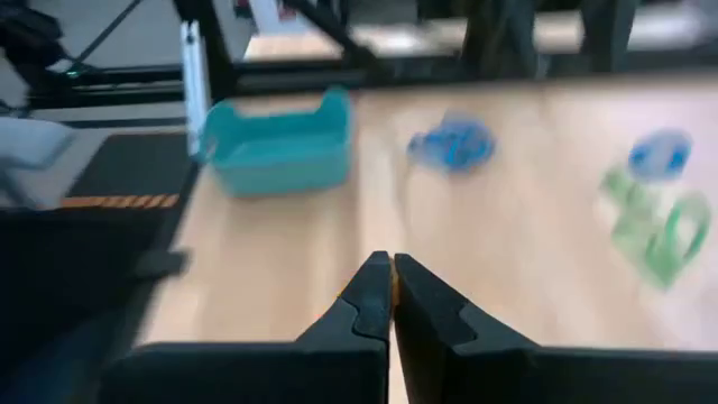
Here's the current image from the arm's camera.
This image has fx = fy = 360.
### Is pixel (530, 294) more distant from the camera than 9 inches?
yes

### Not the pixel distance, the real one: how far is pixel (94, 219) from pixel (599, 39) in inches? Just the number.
18.1

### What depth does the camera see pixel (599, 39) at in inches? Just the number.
7.9

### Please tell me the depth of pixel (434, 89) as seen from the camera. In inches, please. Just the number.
19.8

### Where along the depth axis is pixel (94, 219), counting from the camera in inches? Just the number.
14.8

